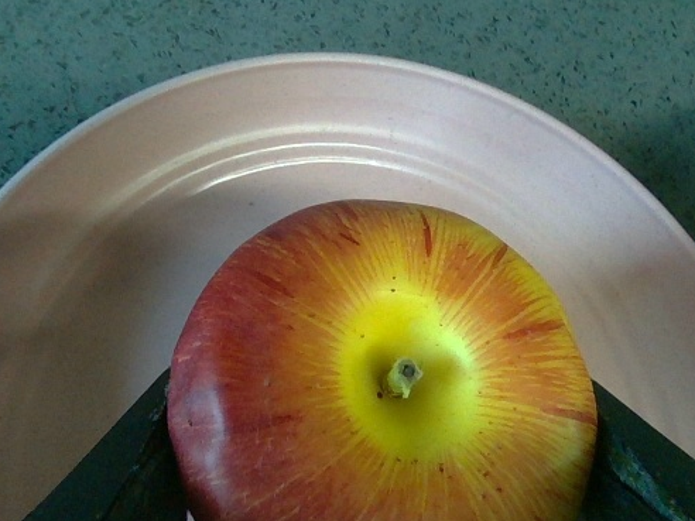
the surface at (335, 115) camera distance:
16 centimetres
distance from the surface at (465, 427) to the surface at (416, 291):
2 centimetres
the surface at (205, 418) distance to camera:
7 centimetres
